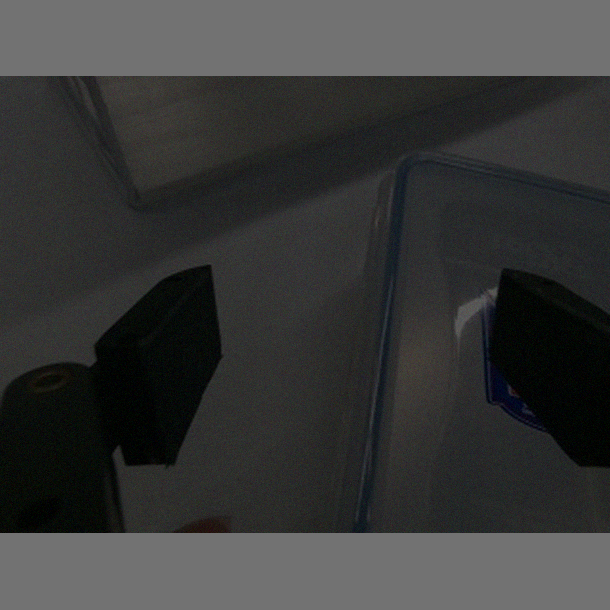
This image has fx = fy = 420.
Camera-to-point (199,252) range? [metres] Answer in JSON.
{"value_m": 0.224}
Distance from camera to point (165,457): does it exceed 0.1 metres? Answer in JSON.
{"value": false}
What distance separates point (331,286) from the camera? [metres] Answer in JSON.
{"value_m": 0.222}
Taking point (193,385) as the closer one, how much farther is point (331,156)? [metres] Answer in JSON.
{"value_m": 0.186}
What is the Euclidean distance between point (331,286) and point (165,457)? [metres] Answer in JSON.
{"value_m": 0.154}
